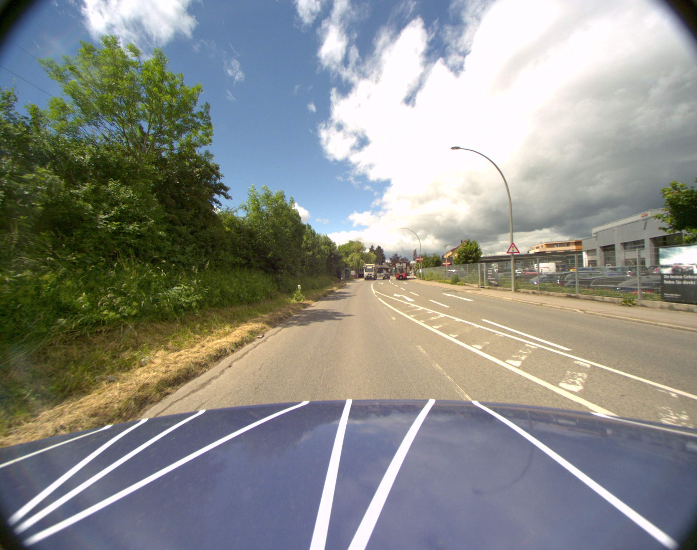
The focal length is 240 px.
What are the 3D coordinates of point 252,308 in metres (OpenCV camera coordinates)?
(-4.06, 1.27, 10.23)

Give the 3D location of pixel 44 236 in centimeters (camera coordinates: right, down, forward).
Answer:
(-635, -86, 510)

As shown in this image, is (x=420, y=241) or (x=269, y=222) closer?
(x=269, y=222)

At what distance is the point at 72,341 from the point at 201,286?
4.06 metres

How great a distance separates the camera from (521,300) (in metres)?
12.9

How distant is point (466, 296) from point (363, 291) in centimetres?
928

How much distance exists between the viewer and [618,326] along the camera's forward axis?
23.2 ft

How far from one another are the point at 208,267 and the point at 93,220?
3947mm

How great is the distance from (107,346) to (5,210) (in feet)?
9.77

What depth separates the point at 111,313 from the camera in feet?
15.3

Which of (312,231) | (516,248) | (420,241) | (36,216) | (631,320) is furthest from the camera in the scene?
(420,241)

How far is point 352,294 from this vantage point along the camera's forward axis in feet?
64.7

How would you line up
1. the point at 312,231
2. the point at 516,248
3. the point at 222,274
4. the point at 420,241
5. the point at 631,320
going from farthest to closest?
the point at 420,241
the point at 312,231
the point at 516,248
the point at 222,274
the point at 631,320

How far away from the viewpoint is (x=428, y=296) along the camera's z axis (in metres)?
16.8

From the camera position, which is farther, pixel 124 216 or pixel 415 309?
pixel 415 309

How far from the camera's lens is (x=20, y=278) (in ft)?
13.8

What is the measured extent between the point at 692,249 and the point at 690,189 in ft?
8.86

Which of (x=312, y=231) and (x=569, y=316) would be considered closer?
(x=569, y=316)

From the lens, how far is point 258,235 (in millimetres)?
15179

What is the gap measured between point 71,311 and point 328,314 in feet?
24.6

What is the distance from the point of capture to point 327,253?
43.5 meters

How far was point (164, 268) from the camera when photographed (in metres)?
7.55

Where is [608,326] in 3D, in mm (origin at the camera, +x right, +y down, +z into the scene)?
(7482, 1412, 7070)
